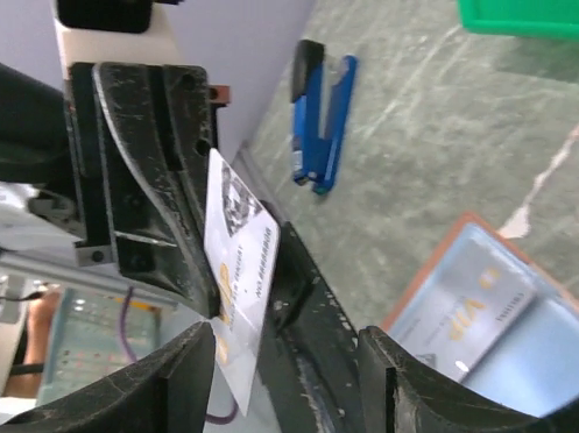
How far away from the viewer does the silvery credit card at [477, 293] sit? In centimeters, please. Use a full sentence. In this image, the depth of the silvery credit card at [477, 293] is roughly 24.8 cm.
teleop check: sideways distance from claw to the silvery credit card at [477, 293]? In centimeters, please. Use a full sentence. The sideways correction needed to align the end effector with the silvery credit card at [477, 293] is 9.7 cm to the right.
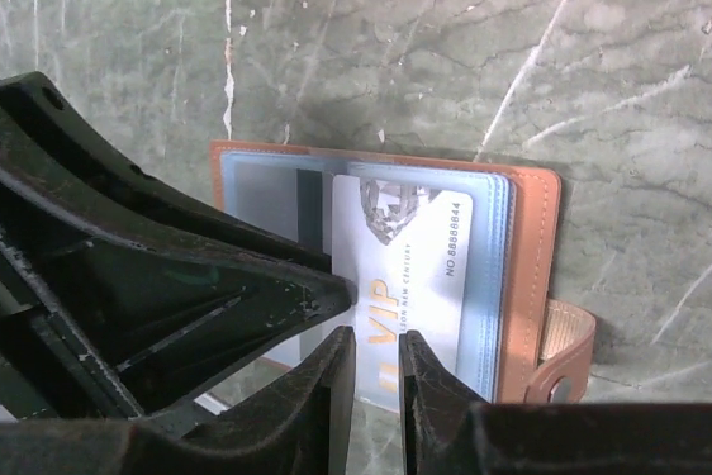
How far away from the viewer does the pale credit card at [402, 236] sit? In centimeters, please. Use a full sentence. In this image, the depth of the pale credit card at [402, 236] is roughly 17.7 cm.
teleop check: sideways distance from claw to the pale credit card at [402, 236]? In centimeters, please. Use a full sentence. The sideways correction needed to align the end effector with the pale credit card at [402, 236] is 0.5 cm to the right.
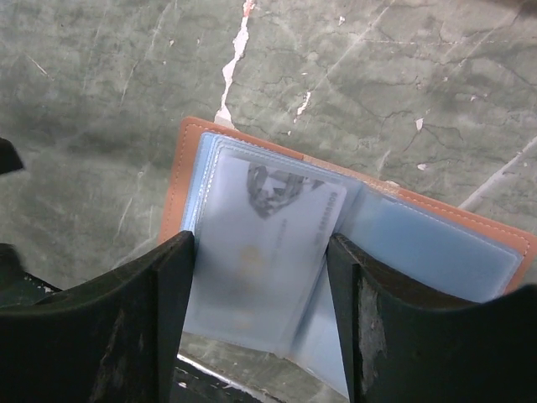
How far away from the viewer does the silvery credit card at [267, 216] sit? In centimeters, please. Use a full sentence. In this image, the depth of the silvery credit card at [267, 216] is roughly 14.2 cm.
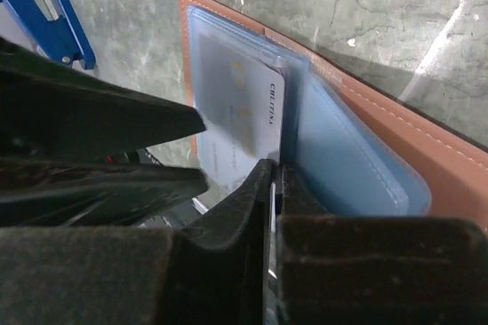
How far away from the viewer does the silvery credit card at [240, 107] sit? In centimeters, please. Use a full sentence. In this image, the depth of the silvery credit card at [240, 107] is roughly 15.4 cm.
